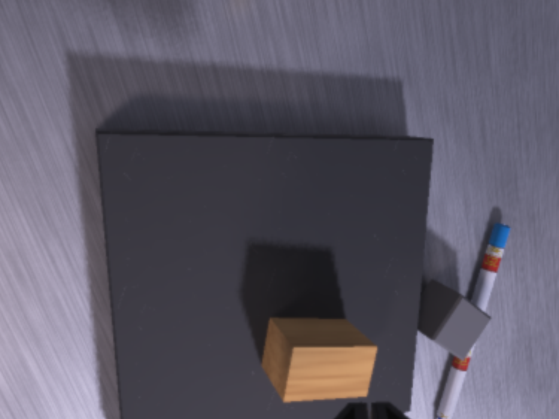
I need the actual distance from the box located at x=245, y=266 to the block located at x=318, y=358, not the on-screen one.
43 mm

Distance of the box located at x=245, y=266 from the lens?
183 mm

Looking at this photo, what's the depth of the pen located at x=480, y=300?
240 mm

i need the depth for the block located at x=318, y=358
168 mm

